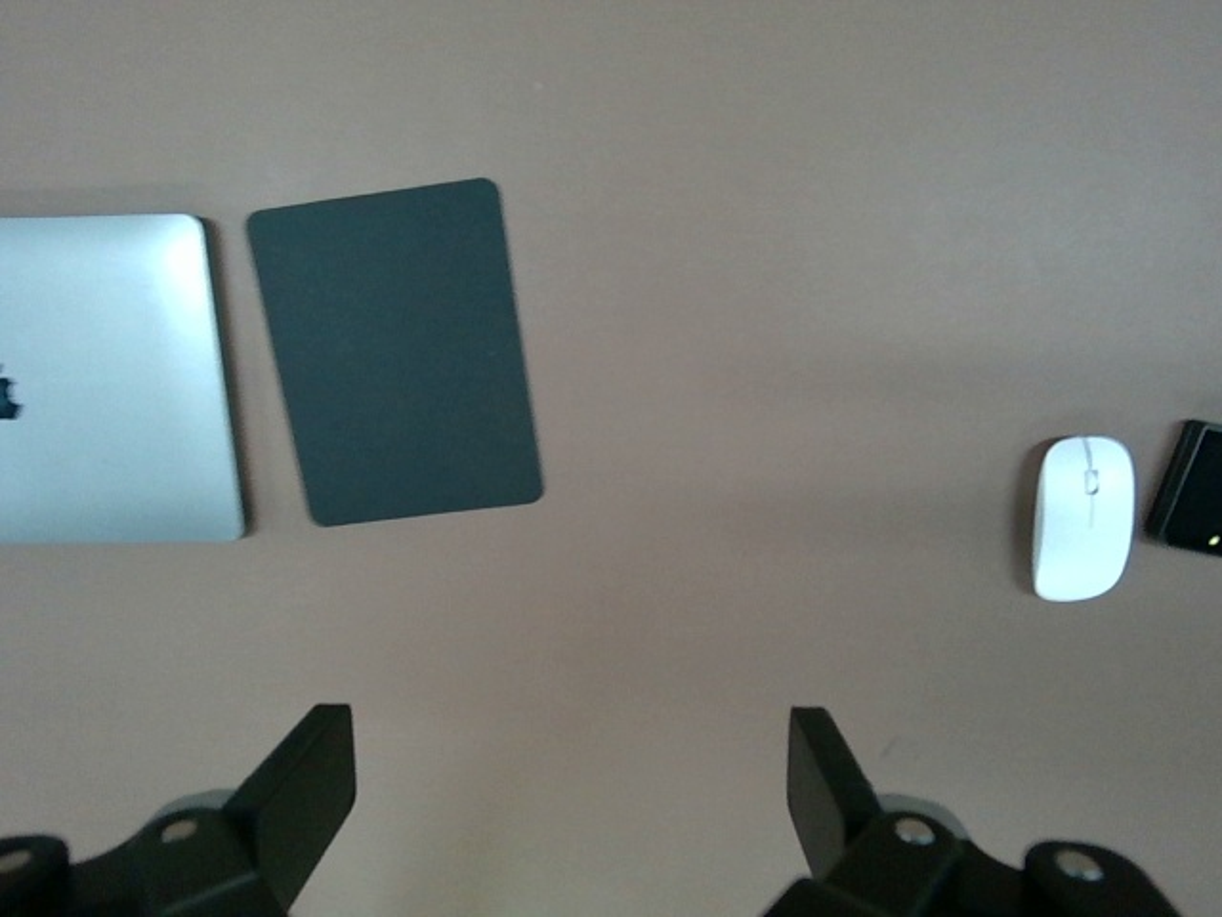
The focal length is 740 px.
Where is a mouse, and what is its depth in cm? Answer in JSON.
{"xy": [1083, 516], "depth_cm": 47.1}
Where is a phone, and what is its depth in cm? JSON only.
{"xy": [1194, 512], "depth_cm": 48.1}
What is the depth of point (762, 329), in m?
0.47
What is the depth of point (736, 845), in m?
0.56
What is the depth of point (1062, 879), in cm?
9.3
